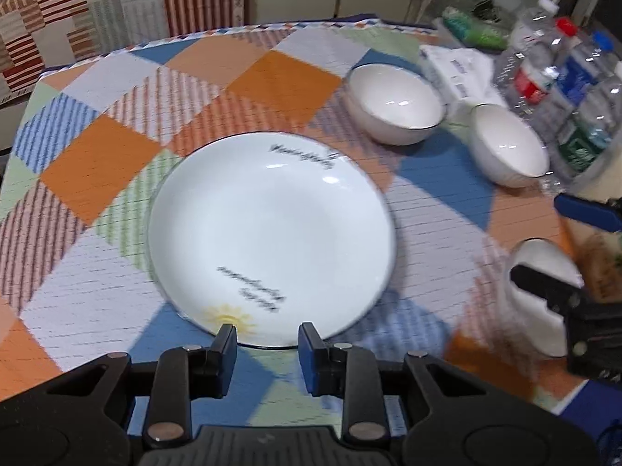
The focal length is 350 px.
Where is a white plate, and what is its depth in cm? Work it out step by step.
Location: (272, 239)
Edges: (147, 239), (395, 239)
Size in pixels = 395 - 147 = 248 px
Physical size ≈ 20.1 cm
Distance = focal length × physical size / size in pixels = 350 × 20.1 / 248 = 28.4 cm
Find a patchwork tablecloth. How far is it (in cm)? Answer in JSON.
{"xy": [288, 75], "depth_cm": 43.6}
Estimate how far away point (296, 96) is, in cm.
41.5
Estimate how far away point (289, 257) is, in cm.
29.2
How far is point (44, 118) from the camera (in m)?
0.41
